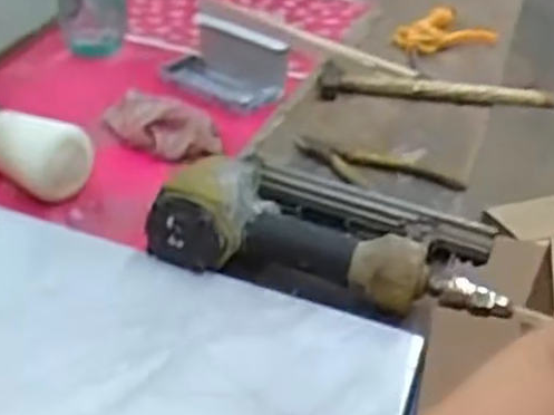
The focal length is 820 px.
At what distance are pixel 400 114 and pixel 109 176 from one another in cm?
31.4

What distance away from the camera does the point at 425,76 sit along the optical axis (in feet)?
3.015

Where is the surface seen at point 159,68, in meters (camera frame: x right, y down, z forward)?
(-0.126, -0.150, 0.885)

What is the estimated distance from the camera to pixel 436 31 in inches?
41.91

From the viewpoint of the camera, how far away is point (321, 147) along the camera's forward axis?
30.80 inches

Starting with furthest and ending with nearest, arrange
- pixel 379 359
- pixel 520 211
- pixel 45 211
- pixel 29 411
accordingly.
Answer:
pixel 520 211 → pixel 45 211 → pixel 379 359 → pixel 29 411

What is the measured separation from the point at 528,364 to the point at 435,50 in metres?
0.734

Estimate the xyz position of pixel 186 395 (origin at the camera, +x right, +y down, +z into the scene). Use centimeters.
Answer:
(-5.4, 11.2, 48.5)

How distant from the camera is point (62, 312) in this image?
531 millimetres

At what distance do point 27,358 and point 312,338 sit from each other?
0.184 meters

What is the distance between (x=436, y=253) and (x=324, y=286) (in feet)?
0.334

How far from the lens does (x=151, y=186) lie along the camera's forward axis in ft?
2.271

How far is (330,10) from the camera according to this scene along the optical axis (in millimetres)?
1107

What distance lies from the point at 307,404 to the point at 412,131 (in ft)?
1.333

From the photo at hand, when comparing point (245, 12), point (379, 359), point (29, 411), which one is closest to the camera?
point (29, 411)

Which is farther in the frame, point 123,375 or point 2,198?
point 2,198

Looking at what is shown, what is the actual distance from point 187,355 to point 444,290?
183 millimetres

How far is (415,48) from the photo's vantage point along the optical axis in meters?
1.015

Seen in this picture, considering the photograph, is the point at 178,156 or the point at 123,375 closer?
the point at 123,375

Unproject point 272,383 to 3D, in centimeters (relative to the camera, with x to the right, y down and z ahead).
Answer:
(-0.3, 10.9, 50.7)

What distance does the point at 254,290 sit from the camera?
57.9cm

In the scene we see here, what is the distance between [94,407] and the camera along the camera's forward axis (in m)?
0.474

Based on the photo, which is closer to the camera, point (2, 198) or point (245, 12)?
point (2, 198)
